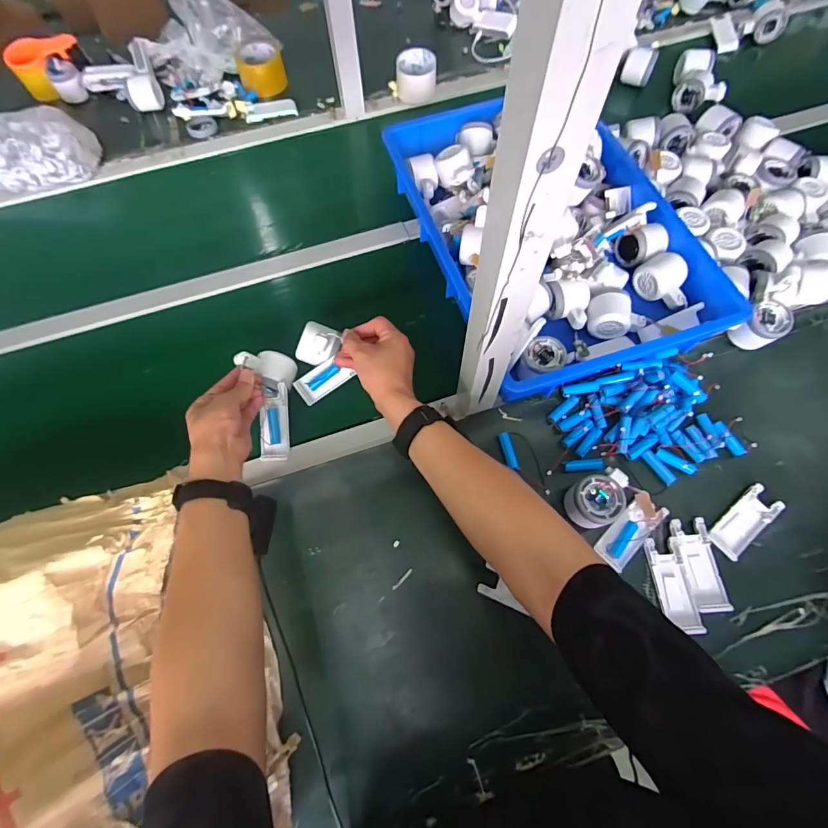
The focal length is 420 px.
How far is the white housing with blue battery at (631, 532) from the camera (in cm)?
51.2
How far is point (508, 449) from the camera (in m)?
0.554
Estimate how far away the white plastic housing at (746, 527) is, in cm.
52.1
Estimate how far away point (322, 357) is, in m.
0.574
